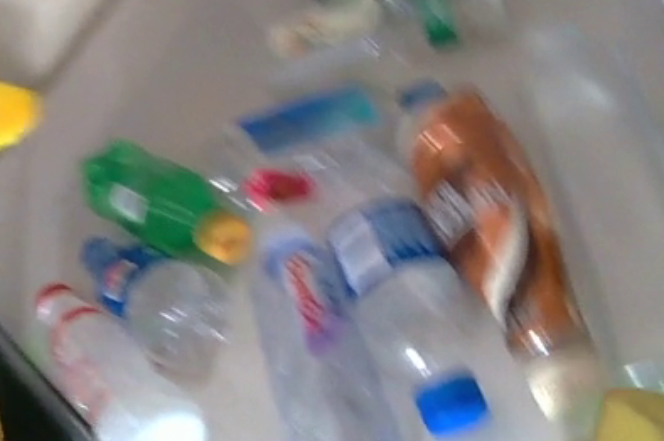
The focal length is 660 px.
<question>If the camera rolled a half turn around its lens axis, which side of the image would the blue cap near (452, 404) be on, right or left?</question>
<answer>Left.</answer>
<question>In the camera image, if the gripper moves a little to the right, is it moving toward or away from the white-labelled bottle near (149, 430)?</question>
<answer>Away from.</answer>
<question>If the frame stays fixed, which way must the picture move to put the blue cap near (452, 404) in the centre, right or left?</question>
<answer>Left.</answer>
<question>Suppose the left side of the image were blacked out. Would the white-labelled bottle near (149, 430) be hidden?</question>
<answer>Yes.</answer>
